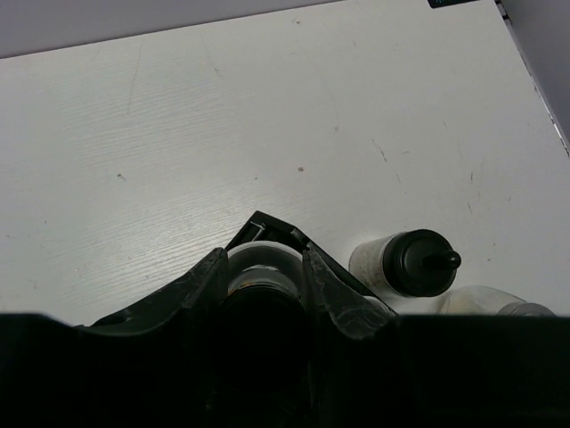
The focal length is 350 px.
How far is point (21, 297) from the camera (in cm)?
34.8
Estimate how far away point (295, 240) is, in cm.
33.0
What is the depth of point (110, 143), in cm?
39.2
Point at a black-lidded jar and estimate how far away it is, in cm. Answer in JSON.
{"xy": [414, 263], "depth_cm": 30.6}
